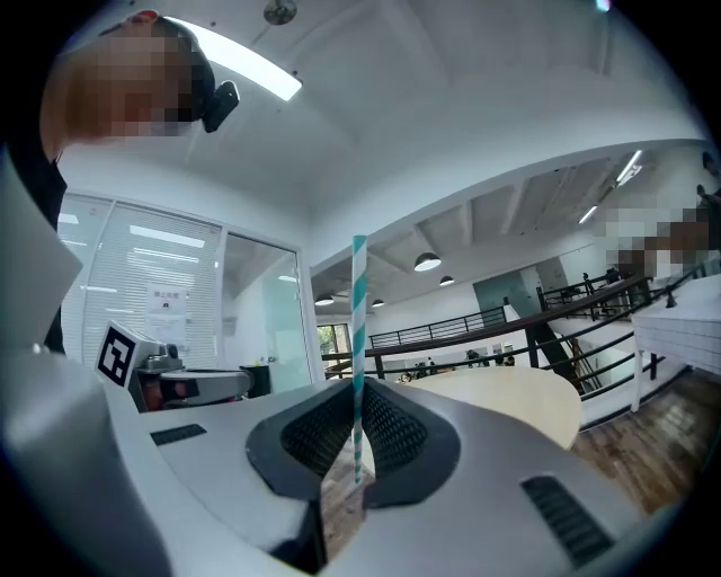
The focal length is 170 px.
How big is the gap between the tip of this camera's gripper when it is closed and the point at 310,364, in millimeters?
1998

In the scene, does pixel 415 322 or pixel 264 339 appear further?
pixel 415 322

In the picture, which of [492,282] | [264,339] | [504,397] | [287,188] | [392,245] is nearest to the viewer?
[504,397]

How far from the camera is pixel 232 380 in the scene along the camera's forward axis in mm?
146

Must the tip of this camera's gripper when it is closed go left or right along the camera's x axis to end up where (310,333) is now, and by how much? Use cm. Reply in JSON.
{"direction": "left", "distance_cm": 59.2}

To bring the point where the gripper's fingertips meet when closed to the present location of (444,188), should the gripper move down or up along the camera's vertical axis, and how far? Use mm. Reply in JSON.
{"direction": "up", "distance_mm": 998}

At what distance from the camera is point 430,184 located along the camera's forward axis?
144.0cm

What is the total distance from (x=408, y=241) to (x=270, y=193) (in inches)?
160.17

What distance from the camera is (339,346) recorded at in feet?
22.763

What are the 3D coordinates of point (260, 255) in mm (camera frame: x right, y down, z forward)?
(-1131, -393, 1735)

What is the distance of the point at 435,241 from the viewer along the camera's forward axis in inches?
217.28

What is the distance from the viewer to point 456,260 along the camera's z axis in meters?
6.349

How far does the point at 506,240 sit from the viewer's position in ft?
17.561

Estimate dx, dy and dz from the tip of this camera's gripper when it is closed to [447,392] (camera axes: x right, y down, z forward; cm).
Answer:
(48.2, 51.0, 68.3)

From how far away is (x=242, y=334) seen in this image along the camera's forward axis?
4.581 feet

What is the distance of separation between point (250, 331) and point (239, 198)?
4.947ft

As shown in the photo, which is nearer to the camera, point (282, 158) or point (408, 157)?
point (408, 157)

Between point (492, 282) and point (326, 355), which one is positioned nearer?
point (326, 355)

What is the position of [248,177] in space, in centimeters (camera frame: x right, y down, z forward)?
(-144.8, -144.8, 171.0)

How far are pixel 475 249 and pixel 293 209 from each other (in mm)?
6732

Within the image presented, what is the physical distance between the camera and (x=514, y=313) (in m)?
4.243

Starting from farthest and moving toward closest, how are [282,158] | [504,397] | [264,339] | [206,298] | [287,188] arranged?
[287,188]
[282,158]
[264,339]
[206,298]
[504,397]

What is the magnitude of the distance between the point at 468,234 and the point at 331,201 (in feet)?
16.833

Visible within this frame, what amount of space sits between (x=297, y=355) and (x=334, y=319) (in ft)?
15.959

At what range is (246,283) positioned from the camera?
154.0 centimetres

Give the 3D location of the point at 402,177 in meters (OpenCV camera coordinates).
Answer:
(0.456, -1.236, 1.639)

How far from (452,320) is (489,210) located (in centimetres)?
430.9
